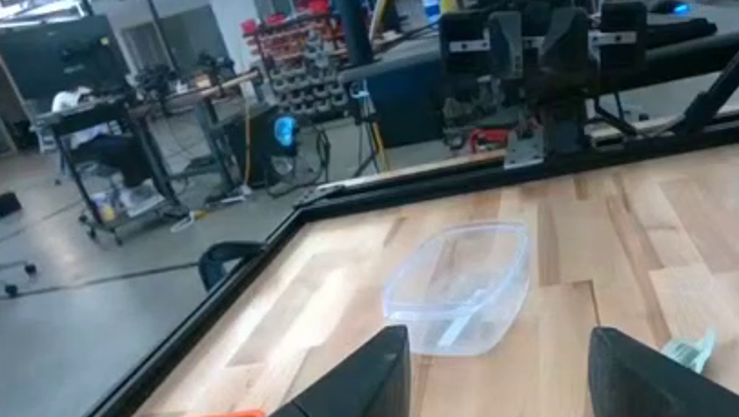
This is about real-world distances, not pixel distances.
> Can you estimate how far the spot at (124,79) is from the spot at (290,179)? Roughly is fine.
1.0 meters.
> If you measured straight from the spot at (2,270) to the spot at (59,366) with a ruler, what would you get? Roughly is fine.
1.2 meters.
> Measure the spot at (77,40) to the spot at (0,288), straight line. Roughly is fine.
1.3 meters.
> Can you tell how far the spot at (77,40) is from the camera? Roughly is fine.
3.2 meters.
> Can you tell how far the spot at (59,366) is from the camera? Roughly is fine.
2.3 meters.
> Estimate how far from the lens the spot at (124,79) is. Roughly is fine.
3.4 meters.
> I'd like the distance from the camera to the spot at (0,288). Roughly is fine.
3.2 meters.
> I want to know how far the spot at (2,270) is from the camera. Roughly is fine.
3.2 meters.
